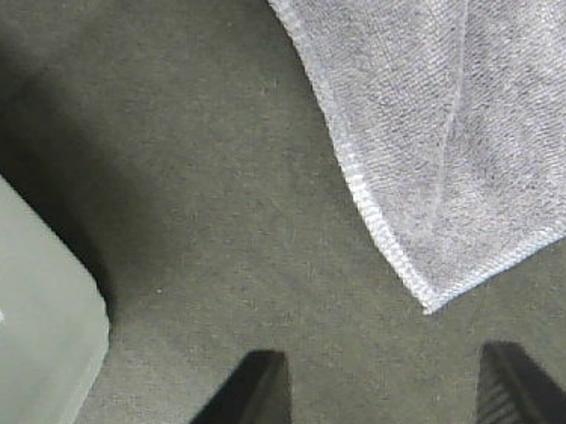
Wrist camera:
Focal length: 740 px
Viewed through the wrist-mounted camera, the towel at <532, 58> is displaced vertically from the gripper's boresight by 3 cm up.
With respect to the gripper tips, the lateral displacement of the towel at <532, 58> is 5 cm right.
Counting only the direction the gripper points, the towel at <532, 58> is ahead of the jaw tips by 13 cm.
